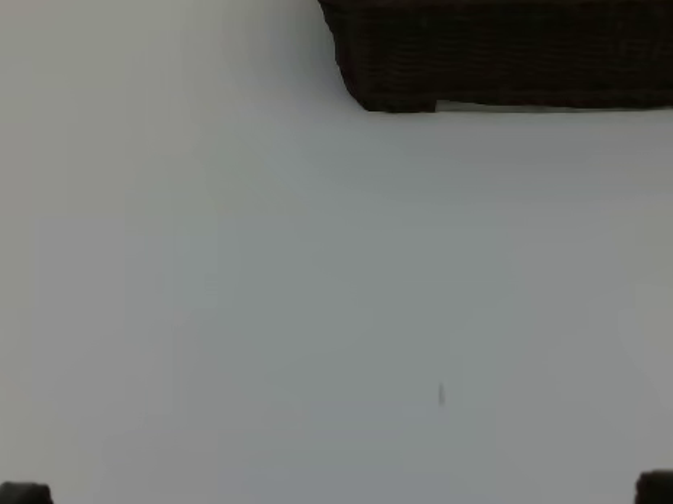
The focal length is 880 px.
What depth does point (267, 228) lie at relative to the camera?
1.651 ft

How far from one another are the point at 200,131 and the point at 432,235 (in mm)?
162

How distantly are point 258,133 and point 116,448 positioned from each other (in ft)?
0.739

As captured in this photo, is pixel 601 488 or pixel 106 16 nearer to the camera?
pixel 601 488

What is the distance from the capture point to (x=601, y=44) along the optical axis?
0.499 meters

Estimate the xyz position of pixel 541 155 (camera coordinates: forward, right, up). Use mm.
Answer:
(548, 126, 59)

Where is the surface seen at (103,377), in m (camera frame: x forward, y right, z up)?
(0.434, -0.116, -0.062)

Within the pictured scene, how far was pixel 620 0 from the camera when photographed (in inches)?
18.03

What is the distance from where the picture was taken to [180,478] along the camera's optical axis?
0.401m

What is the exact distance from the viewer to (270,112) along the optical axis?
565 mm

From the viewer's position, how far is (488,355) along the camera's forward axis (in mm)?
454

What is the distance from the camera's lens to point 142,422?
0.419 metres

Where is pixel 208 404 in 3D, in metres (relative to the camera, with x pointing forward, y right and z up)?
(0.427, -0.063, -0.075)

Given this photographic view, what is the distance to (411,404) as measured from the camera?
1.414 ft

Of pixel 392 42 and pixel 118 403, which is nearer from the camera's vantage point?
pixel 118 403

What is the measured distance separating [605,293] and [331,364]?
0.158 meters

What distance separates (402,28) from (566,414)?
0.728 feet

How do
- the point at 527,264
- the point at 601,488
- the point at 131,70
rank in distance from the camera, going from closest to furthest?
the point at 601,488 → the point at 527,264 → the point at 131,70

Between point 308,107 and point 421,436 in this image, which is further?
point 308,107

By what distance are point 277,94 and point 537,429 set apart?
0.276 metres

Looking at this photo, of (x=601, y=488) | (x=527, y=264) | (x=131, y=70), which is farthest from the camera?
(x=131, y=70)

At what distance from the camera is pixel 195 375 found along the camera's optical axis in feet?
1.437
